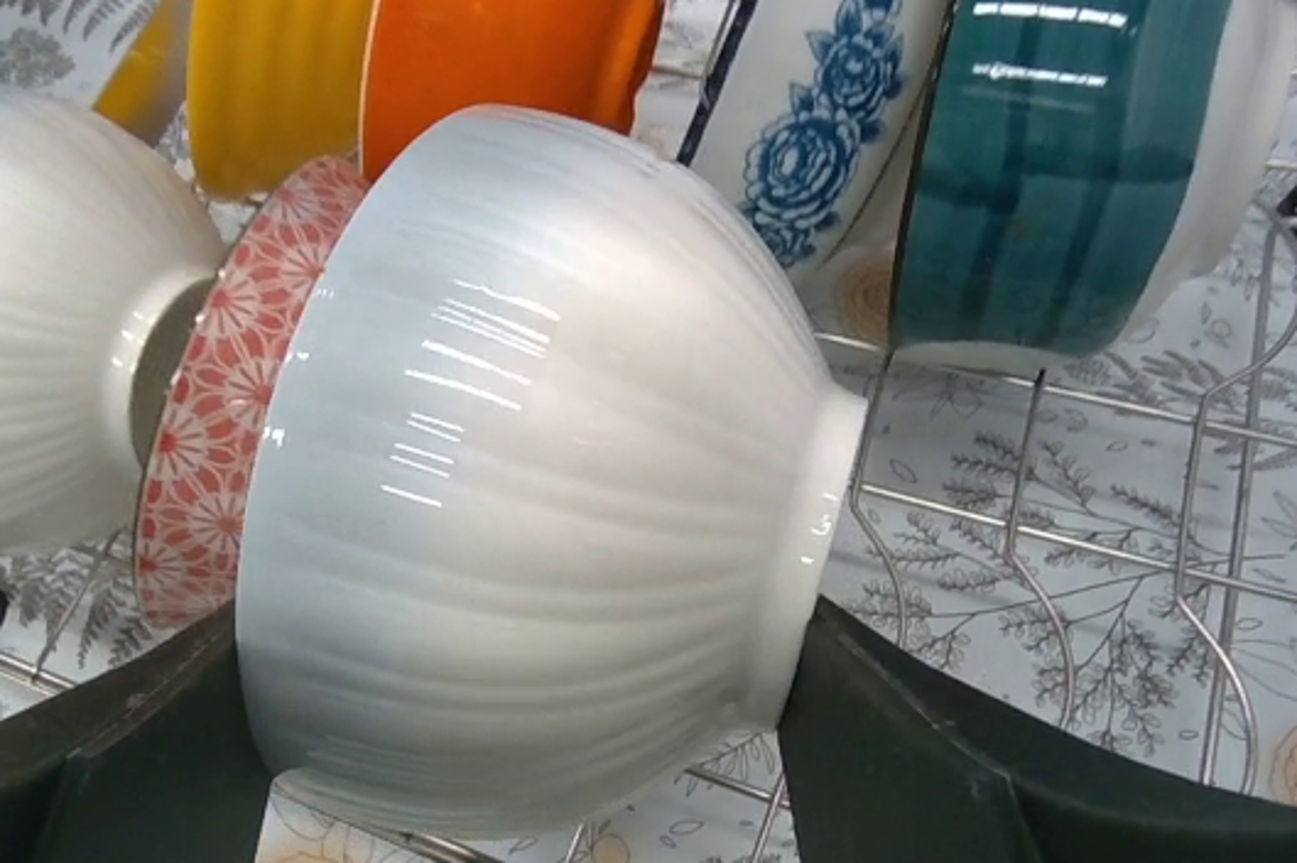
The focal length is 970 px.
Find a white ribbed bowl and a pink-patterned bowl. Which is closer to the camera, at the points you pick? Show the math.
White ribbed bowl: at (557, 449), depth ≈ 11.2 cm
Pink-patterned bowl: at (209, 430), depth ≈ 17.3 cm
Comparison: 11.2 < 17.3
Closer: white ribbed bowl
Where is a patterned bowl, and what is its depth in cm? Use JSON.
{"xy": [825, 55], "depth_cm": 19.3}
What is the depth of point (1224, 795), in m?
0.07
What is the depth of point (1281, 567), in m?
0.27
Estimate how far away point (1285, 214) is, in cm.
30.1
